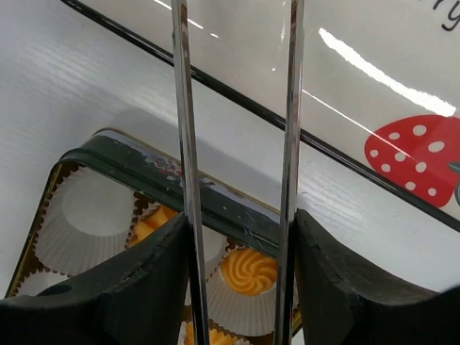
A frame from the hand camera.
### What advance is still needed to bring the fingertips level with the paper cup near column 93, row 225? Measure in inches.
Around 2.1 in

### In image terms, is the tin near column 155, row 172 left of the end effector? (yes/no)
Yes

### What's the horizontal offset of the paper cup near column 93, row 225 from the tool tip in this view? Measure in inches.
4.2 in to the left

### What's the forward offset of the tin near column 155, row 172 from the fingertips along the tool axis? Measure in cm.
Around 5.6 cm

